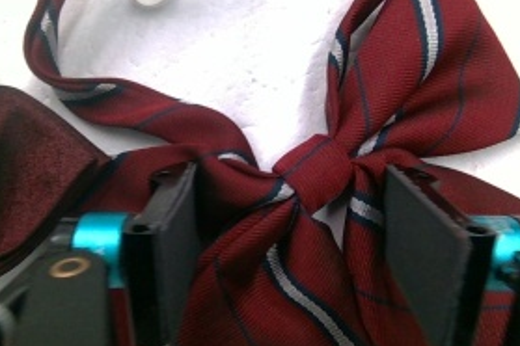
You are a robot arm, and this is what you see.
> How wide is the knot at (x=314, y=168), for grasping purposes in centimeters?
1.6 centimetres.
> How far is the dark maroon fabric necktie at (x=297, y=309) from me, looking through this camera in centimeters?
9.9 centimetres.
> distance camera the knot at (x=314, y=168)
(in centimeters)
9.8 centimetres.
